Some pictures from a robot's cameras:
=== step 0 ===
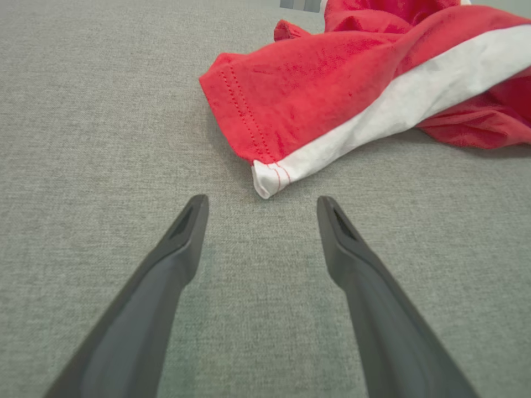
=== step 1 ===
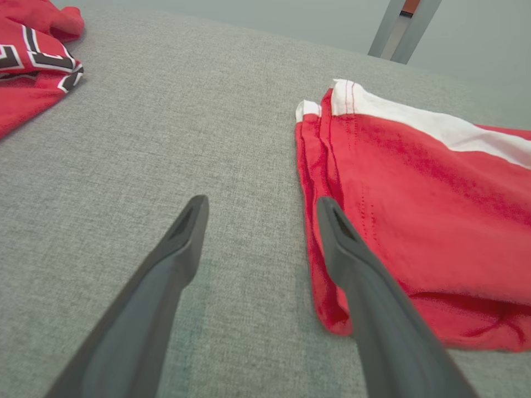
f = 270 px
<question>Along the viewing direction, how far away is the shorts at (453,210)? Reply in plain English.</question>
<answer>Judging by eye, the shorts at (453,210) are 16.2 cm from the camera.</answer>
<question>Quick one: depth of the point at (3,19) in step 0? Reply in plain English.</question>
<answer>The range from the camera to the point at (3,19) in step 0 is 20.7 cm.</answer>
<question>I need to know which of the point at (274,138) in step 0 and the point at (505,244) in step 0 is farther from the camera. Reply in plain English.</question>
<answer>Of the point at (274,138) in step 0 and the point at (505,244) in step 0, the one sitting further away is the point at (505,244) in step 0.</answer>
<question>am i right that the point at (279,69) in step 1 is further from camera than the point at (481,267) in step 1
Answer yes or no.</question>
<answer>yes</answer>
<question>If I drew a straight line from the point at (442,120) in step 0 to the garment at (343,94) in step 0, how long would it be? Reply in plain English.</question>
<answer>From the point at (442,120) in step 0 to the garment at (343,94) in step 0 it is 8.2 cm.</answer>
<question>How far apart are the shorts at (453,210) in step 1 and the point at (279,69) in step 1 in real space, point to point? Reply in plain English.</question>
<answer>As the crow flies, the shorts at (453,210) in step 1 to the point at (279,69) in step 1 is 18.9 cm.</answer>
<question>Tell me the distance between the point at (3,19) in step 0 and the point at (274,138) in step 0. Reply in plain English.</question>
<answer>The segment joining the point at (3,19) in step 0 and the point at (274,138) in step 0 has a length of 27.3 cm.</answer>
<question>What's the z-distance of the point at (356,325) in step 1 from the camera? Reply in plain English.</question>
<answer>The z-distance from the camera to the point at (356,325) in step 1 is 7.3 cm.</answer>
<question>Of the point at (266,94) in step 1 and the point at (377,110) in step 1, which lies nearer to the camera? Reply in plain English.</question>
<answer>Between the point at (266,94) in step 1 and the point at (377,110) in step 1, the lens is nearest to the point at (377,110) in step 1.</answer>
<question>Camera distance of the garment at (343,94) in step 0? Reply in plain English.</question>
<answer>The picture puts the garment at (343,94) in step 0 at a depth of 13.3 cm.</answer>
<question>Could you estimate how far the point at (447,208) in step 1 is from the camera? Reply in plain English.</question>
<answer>The picture puts the point at (447,208) in step 1 at a depth of 16.2 cm.</answer>
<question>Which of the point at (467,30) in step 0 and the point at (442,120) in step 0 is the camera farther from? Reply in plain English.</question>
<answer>Of the point at (467,30) in step 0 and the point at (442,120) in step 0, the more remote from the camera is the point at (442,120) in step 0.</answer>
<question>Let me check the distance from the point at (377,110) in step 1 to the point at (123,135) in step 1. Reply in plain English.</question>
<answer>The point at (377,110) in step 1 and the point at (123,135) in step 1 are 17.2 cm apart.</answer>
